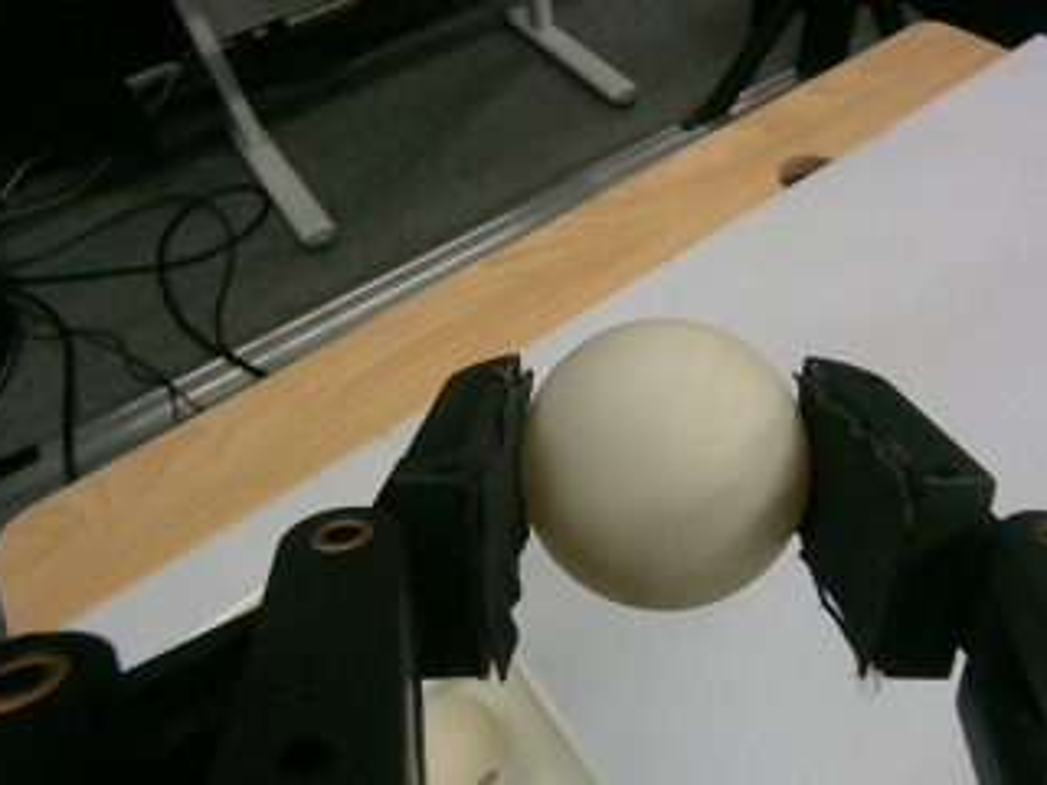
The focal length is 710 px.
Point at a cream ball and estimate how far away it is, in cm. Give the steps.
Location: (665, 462)
Opposite edges: (525, 464), (809, 464)
Apparent size = 809 - 525 = 284 px
Physical size ≈ 3.7 cm
Depth = focal length · physical size / apparent size = 710 · 3.7 / 284 = 9.2 cm
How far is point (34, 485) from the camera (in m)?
1.11
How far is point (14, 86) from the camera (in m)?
1.35
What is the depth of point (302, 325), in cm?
127.2
